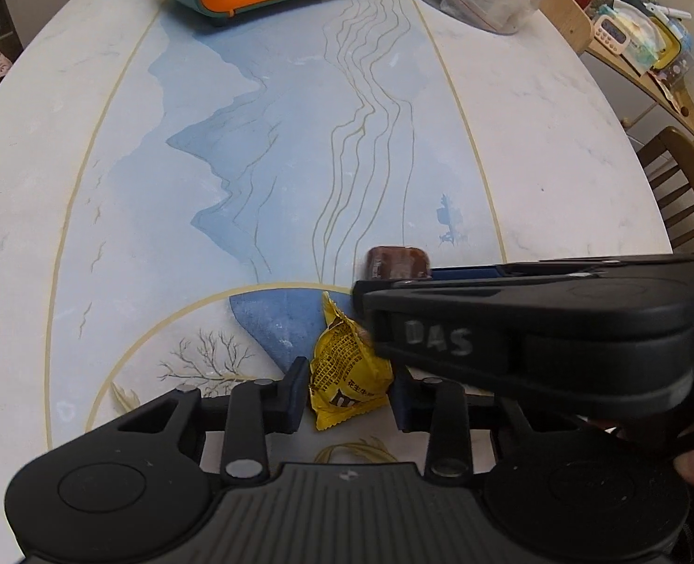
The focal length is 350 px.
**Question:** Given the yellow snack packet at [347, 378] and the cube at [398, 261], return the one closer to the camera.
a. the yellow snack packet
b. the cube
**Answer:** a. the yellow snack packet

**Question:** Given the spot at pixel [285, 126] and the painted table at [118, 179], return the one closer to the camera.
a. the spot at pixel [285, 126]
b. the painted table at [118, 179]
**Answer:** b. the painted table at [118, 179]

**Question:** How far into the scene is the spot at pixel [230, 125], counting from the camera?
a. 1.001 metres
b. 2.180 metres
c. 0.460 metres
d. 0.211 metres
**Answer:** d. 0.211 metres

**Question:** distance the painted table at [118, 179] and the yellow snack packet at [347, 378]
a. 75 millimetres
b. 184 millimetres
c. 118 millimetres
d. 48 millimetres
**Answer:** b. 184 millimetres

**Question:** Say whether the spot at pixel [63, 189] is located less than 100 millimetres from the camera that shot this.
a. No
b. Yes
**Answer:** a. No

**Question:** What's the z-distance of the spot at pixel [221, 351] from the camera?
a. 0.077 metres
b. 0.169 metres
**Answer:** b. 0.169 metres

